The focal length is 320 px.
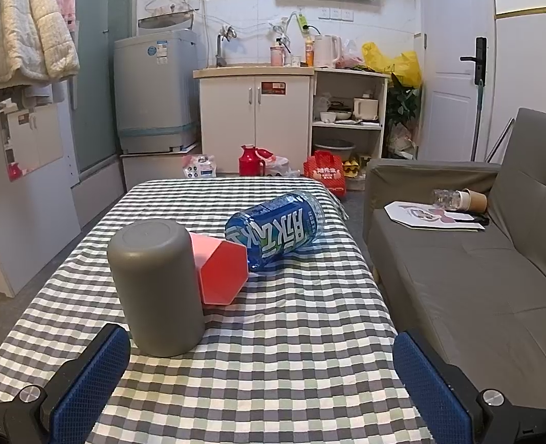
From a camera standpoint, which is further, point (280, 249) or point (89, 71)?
point (89, 71)

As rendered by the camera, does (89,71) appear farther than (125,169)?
No

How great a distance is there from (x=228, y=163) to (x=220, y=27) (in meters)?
1.06

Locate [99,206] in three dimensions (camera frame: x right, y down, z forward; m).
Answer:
(-1.090, -0.106, 1.770)

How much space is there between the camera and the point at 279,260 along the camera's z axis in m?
0.38

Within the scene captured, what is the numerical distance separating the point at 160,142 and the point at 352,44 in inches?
58.35

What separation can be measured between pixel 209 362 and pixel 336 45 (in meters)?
2.09

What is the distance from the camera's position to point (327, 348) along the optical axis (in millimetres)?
255

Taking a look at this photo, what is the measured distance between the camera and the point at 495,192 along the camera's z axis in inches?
38.26

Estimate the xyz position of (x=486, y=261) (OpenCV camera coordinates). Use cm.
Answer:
(61.0, 10.5, 74.4)

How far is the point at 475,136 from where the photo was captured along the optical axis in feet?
3.62

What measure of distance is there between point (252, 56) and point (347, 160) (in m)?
1.03

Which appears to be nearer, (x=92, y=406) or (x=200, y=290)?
(x=92, y=406)

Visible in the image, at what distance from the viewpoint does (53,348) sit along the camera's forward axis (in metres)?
0.23

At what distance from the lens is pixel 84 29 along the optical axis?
1373 mm

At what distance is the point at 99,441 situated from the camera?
157mm

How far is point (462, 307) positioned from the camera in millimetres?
586
